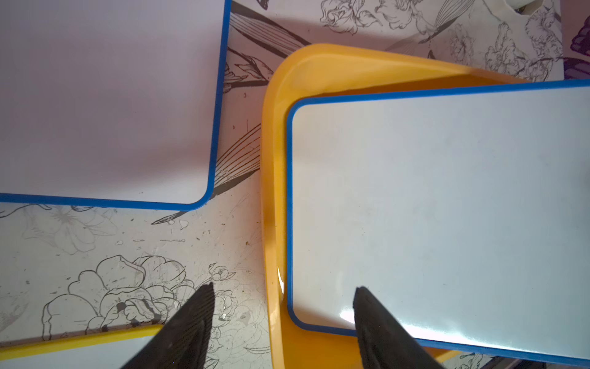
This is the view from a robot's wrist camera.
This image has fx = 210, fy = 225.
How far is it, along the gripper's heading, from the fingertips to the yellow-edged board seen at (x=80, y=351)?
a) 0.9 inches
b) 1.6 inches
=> a
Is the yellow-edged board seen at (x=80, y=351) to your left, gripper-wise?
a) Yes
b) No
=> a
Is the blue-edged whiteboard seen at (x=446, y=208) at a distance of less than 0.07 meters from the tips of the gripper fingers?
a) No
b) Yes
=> a
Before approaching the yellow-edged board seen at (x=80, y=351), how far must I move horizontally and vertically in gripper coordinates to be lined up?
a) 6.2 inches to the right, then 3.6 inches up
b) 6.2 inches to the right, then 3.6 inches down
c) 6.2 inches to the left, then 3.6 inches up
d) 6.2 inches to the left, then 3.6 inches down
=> d
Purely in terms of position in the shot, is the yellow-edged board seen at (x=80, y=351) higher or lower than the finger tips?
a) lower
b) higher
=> a
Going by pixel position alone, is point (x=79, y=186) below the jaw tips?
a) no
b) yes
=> a
